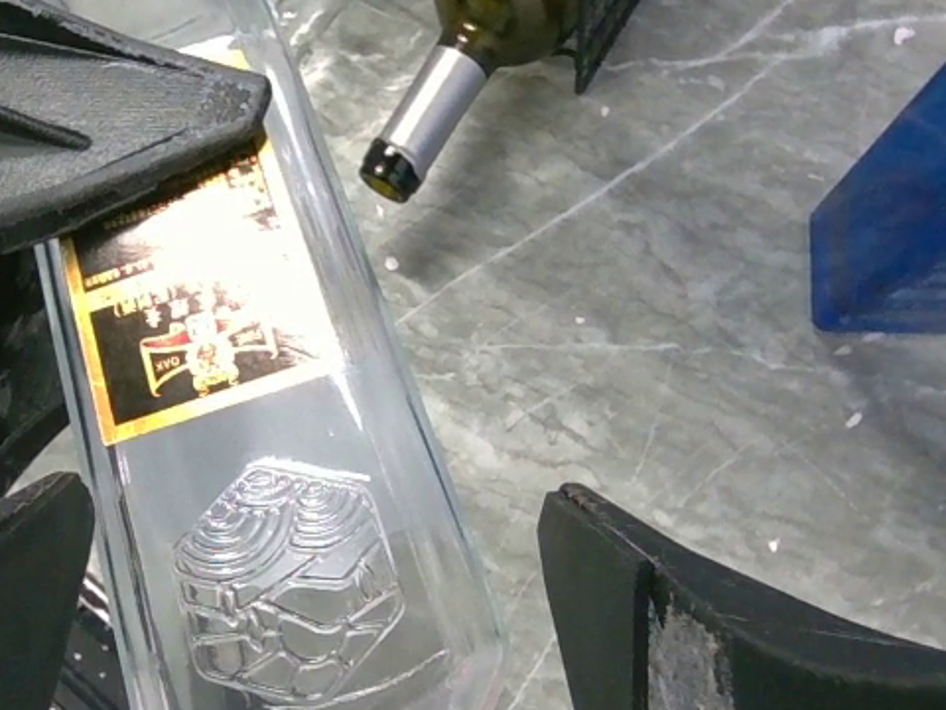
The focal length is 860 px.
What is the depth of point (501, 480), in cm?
41.2
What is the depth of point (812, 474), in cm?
38.4
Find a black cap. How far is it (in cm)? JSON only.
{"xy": [389, 174], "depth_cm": 38.7}
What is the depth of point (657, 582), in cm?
9.3
